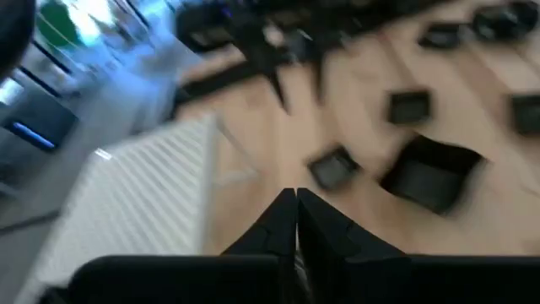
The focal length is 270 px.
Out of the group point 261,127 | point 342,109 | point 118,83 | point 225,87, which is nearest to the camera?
point 342,109

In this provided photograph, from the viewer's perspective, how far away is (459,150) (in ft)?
0.990

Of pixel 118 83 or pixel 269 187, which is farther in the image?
pixel 118 83

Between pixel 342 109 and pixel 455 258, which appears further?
pixel 342 109

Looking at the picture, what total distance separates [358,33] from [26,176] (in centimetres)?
357.5

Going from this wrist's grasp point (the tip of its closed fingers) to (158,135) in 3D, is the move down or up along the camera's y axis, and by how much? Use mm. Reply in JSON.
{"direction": "up", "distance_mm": 46}

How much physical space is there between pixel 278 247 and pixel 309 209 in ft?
0.085

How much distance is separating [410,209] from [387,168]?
5.4 cm

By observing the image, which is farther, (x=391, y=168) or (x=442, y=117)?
(x=442, y=117)

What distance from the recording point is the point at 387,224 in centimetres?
31.8

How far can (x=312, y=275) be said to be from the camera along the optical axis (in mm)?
81

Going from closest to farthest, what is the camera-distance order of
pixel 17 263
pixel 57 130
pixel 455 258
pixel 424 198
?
pixel 455 258, pixel 424 198, pixel 17 263, pixel 57 130

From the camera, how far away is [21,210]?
2422 mm

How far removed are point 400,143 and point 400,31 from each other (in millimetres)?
269

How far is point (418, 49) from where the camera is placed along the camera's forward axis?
468 mm

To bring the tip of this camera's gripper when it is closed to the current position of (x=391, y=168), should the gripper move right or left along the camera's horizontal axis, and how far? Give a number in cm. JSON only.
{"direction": "right", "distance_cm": 13.6}

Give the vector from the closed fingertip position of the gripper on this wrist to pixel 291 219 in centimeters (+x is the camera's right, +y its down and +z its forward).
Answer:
(-0.5, -0.1, -3.2)

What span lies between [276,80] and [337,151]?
0.663 feet

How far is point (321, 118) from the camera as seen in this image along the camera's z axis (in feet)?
1.519

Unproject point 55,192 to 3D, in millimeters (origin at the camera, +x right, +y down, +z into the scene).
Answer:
(-1913, 330, 2388)

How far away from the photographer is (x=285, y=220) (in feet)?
0.250

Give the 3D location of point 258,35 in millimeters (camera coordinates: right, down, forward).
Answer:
(-10, -95, 215)

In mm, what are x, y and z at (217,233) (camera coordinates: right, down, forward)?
(-82, 118, 409)

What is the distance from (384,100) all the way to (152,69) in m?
3.321

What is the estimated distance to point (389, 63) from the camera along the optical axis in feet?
1.562

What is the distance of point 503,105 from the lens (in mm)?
347

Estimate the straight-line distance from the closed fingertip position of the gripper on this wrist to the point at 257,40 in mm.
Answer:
156
